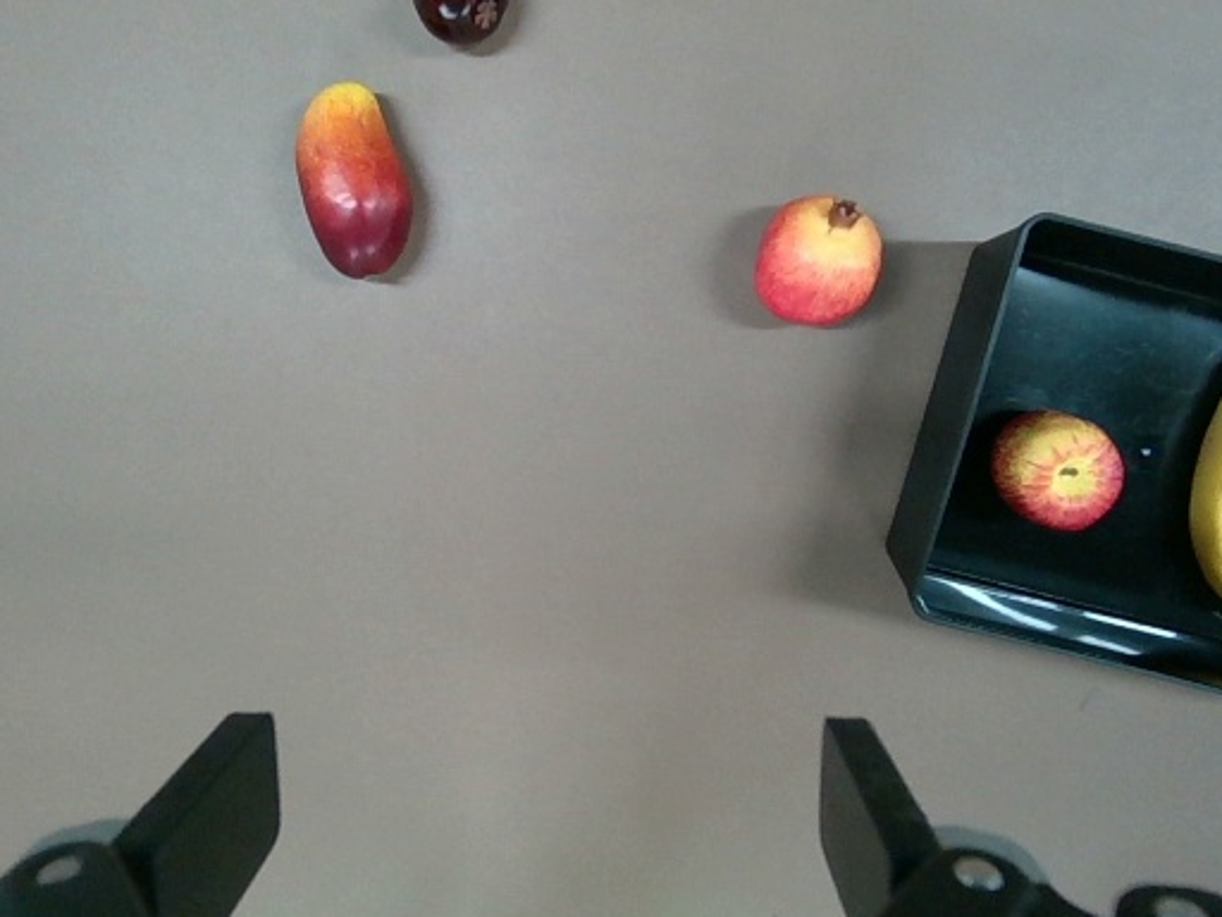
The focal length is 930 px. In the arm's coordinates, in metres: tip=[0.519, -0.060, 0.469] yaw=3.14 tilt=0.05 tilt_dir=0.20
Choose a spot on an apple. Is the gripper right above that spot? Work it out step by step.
Apple: at (819, 249)
Going straight down, the gripper lands at: (625, 438)
Offset right in the picture ~ 0.119 m
Offset up in the picture ~ 0.119 m
Picture right, in the arm's axes = (cos(yaw), sin(yaw)) = (cos(3.14), sin(3.14)) = (-1.000, 0.002)
Picture up, in the arm's axes = (-sin(yaw), cos(yaw)) = (-0.002, -1.000)
Move = offset right * picture right + offset up * picture up = 0.119 * (-1.000, 0.002) + 0.119 * (-0.002, -1.000) = (-0.119, -0.119) m
New position = tip + move = (0.519, -0.060) + (-0.119, -0.119) = (0.400, -0.179) m
Length of the move = sqrt((-0.119)**2 + (-0.119)**2) = 0.168 m
Lined up (within 0.02 m)? 0.168 >= 0.02, so no
